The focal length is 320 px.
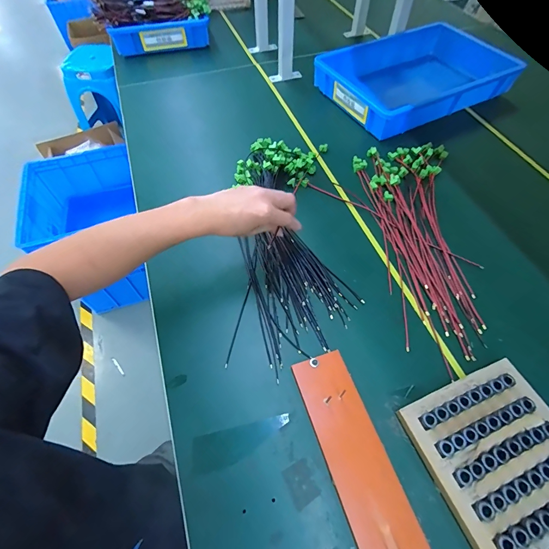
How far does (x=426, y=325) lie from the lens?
1.553ft

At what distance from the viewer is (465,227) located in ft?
2.03

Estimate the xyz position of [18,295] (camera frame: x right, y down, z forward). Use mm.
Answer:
(-252, 21, 312)

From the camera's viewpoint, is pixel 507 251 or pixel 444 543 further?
pixel 507 251

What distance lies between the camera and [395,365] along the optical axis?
44.6 cm

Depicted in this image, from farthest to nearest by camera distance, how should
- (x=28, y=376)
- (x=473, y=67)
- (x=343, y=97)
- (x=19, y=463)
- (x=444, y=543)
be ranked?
(x=473, y=67) → (x=343, y=97) → (x=444, y=543) → (x=28, y=376) → (x=19, y=463)

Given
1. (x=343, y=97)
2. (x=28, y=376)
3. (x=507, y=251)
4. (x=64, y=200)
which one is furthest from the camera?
(x=64, y=200)

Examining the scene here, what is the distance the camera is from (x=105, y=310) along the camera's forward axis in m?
1.20

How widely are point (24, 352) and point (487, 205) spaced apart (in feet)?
2.55

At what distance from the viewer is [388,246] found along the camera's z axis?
1.810 ft

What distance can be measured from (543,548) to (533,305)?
13.26 inches

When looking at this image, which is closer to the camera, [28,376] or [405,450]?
[28,376]

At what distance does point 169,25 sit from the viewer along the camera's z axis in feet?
2.92

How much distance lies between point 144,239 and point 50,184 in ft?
3.05

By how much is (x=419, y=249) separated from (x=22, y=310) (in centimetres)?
55.2

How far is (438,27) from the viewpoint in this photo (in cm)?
85.8

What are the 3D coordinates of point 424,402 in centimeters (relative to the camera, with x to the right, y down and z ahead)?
(18.9, 16.2, 40.1)

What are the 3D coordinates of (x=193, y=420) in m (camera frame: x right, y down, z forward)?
(-0.104, 0.186, 0.406)

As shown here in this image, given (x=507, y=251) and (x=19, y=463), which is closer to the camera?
(x=19, y=463)

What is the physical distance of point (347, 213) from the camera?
1.953 feet

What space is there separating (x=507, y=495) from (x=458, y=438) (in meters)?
0.07

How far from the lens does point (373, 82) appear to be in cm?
86.3

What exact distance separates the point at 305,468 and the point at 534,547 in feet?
0.78
